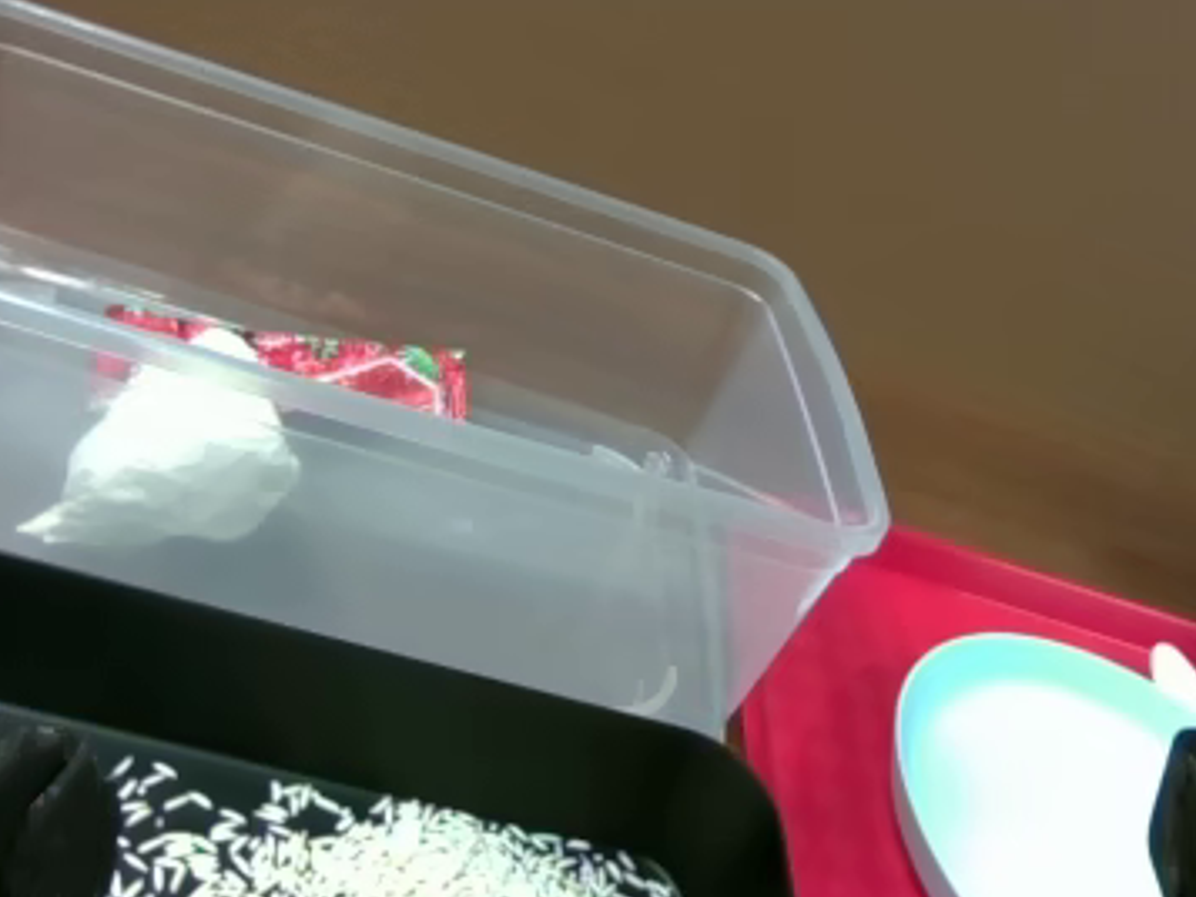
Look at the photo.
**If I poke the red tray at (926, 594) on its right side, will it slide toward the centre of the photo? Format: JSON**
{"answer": "yes"}

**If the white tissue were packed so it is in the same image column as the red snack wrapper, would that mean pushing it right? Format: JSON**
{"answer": "yes"}

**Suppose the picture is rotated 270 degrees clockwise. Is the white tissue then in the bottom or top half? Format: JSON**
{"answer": "bottom"}

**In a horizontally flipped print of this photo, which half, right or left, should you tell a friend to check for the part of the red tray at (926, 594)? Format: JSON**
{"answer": "left"}

